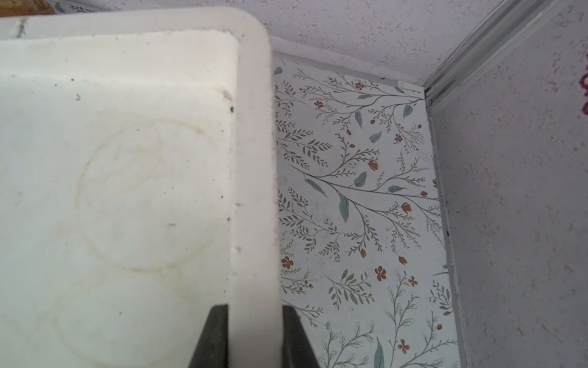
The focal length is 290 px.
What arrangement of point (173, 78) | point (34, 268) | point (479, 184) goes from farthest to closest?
1. point (479, 184)
2. point (173, 78)
3. point (34, 268)

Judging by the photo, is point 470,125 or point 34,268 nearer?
point 34,268

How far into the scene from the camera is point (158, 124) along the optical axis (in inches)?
5.12

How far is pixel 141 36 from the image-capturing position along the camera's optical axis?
120mm

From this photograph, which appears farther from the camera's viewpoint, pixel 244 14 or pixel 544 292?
pixel 544 292

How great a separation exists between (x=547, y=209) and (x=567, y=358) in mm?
147

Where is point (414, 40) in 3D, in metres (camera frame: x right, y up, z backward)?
(0.202, 0.232, -0.511)

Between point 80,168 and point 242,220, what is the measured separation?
8.4cm

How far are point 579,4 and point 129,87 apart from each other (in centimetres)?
51.7

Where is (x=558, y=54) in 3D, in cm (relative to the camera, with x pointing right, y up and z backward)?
(32.8, 15.5, -40.3)

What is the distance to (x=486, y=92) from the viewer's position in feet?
1.632

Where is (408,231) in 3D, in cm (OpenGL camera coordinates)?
(16.1, -6.2, -44.9)

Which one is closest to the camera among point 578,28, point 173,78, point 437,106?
point 173,78

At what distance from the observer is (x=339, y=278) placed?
39.5 centimetres

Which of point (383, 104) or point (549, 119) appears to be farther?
point (383, 104)

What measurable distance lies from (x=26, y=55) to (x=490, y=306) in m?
0.551

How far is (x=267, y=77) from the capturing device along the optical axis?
0.375ft

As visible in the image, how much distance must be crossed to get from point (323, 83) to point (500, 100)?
10.32 inches

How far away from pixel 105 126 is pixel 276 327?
11.4 cm

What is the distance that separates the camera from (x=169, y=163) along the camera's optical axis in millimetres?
126

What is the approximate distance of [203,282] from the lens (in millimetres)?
117

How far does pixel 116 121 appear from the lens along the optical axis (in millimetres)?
126

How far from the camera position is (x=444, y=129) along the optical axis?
574 millimetres
